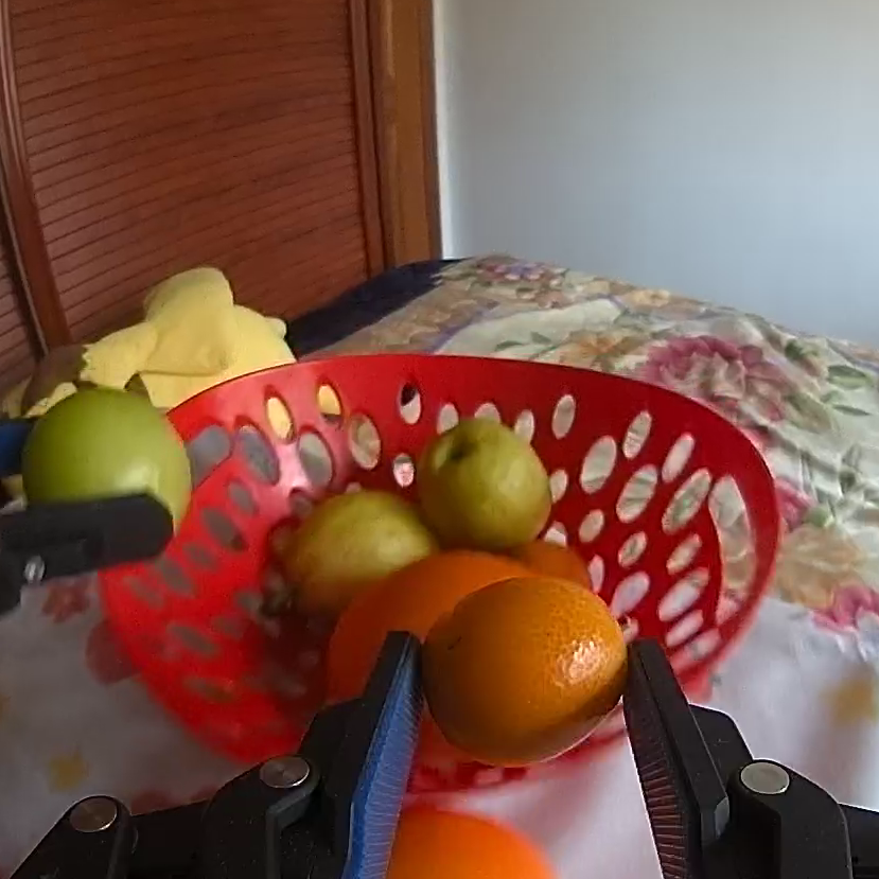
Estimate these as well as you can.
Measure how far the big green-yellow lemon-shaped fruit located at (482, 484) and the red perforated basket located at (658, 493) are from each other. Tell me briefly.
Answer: Best guess: 7.7 centimetres.
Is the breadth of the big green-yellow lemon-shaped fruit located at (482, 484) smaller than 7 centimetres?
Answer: yes
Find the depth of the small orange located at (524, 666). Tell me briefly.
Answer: Roughly 10.6 centimetres from the viewpoint.
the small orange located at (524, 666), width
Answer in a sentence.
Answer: That'd be about 3.7 centimetres.
